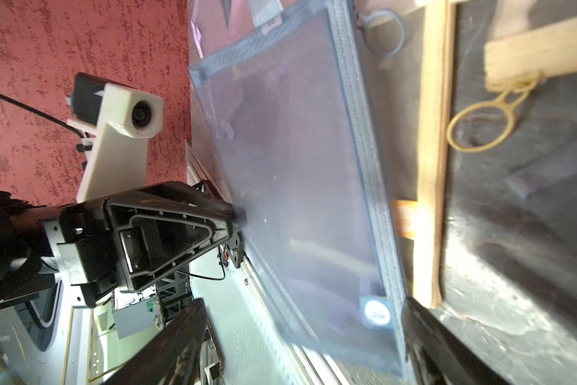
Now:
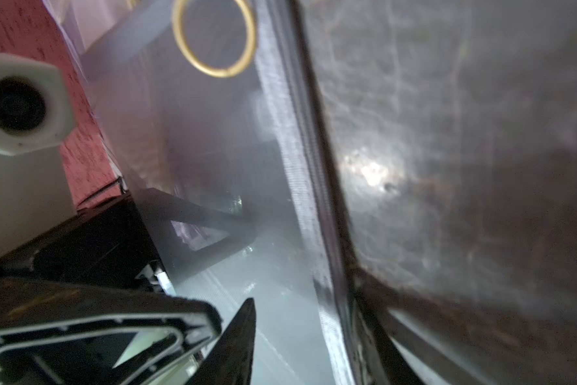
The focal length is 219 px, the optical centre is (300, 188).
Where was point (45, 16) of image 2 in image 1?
[179, 40]
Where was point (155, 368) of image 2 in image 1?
moved
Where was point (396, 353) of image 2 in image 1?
on the gripper
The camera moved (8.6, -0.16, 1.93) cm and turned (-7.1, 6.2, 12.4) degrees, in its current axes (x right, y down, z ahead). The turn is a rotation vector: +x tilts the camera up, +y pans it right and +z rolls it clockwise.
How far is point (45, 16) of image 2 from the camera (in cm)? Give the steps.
In image 1: (179, 40)
Lens distortion: small, but non-square pixels can throw off triangulation
Estimated depth ≈ 42.6 cm
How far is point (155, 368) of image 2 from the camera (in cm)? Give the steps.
In image 1: it moved, so can't triangulate
Estimated depth ≈ 9.2 cm
